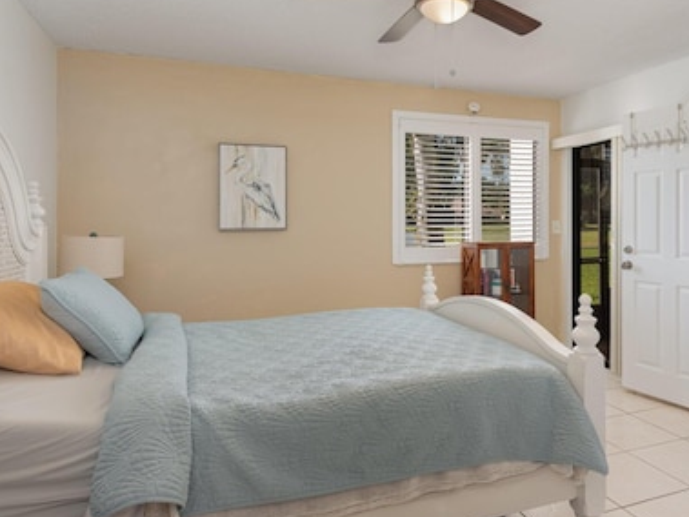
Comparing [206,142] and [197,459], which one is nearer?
[197,459]

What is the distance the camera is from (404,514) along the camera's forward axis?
181cm

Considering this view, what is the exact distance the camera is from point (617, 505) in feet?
7.71

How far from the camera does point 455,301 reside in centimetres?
291

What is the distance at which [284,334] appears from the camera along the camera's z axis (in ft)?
8.94

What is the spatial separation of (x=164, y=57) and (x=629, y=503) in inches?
153

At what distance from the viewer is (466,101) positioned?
4.45 meters

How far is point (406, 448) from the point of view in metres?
1.76

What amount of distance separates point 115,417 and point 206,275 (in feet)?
8.01

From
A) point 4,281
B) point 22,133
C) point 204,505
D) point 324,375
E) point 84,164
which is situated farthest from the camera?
point 84,164

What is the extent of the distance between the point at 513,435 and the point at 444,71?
2913mm

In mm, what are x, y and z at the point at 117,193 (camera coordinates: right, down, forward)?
(-1507, -451, 3801)

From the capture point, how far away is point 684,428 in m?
3.11

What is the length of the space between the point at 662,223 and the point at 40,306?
365 centimetres

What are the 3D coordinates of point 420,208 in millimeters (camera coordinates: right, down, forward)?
(674, -432, 4397)

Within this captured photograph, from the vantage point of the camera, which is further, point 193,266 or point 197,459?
point 193,266

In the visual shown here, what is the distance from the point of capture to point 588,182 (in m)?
4.52

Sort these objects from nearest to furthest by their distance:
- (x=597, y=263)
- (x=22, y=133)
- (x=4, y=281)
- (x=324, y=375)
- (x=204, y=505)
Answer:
(x=204, y=505)
(x=324, y=375)
(x=4, y=281)
(x=22, y=133)
(x=597, y=263)

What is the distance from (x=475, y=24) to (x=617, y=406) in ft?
9.13

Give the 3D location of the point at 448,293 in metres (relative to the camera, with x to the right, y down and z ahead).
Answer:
(0.93, 0.31, 4.51)

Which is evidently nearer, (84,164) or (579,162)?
(84,164)

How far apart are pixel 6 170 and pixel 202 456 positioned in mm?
1726

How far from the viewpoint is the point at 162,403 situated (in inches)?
63.6
